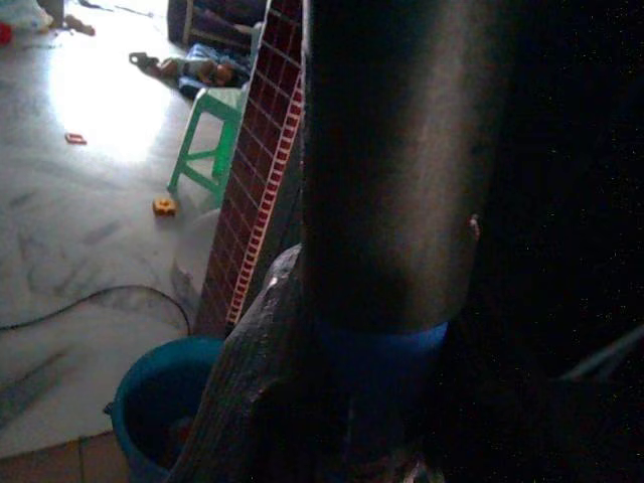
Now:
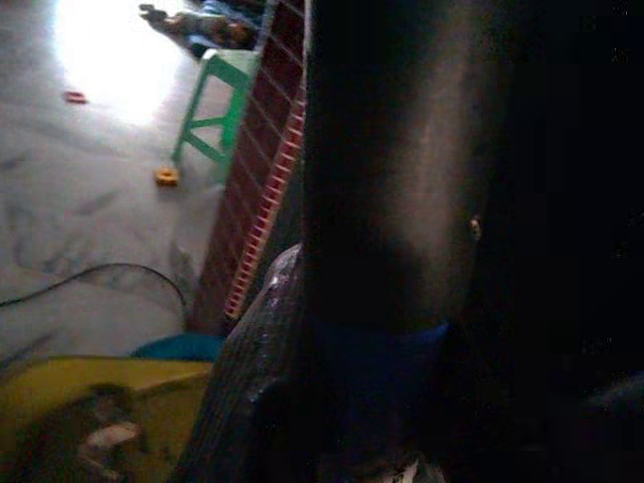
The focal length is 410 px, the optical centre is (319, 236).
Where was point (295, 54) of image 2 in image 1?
[280, 88]
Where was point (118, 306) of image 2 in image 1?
[125, 324]
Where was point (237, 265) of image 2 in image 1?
[238, 274]
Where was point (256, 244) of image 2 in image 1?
[254, 251]
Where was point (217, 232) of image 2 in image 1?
[217, 247]
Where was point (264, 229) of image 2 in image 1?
[261, 238]
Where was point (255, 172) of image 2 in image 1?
[250, 189]
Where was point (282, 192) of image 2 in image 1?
[274, 204]
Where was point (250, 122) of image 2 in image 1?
[243, 146]
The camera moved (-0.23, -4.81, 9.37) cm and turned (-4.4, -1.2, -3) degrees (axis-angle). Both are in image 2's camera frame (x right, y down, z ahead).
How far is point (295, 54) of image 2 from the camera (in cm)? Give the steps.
In image 1: (280, 88)
Lens distortion: small
Corrected for the turn = (280, 88) rotated by (4.4, 1.2, 3) degrees = (296, 50)
Disparity in y = 50 − 54 = -4 px, too small to triangulate
Estimated depth ≈ 56.0 cm
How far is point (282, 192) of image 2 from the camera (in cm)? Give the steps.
In image 1: (274, 204)
Lens distortion: small
Corrected for the turn = (274, 204) rotated by (4.4, 1.2, 3) degrees = (285, 170)
Disparity in y = 170 − 192 = -22 px
Pixels from centre = 170 − 236 = -66 px
Depth = (focal length × move down − pixels from centre × move ahead) ÷ disparity = (410 × (-4.81) − (-66) × 9.37) ÷ (-22) = (-1972.1 − (-618.42)) ÷ (-22) = -1353.68 ÷ (-22) = 61.5 cm
